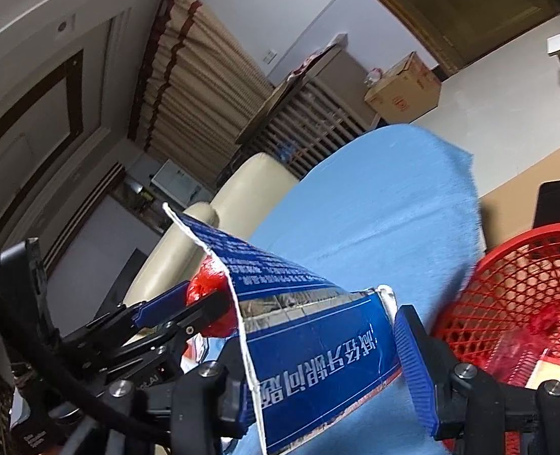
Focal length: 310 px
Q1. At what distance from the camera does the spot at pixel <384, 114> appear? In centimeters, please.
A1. About 214.4 cm from the camera.

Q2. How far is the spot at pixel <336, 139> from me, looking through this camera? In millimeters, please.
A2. Its depth is about 2316 mm.

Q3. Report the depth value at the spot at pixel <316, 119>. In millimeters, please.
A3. 2251 mm from the camera.

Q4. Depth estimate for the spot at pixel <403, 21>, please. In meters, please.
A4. Approximately 1.857 m.

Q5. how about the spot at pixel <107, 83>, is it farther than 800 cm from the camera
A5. No.

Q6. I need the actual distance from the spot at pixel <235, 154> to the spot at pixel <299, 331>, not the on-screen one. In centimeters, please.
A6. The distance is about 381.6 cm.

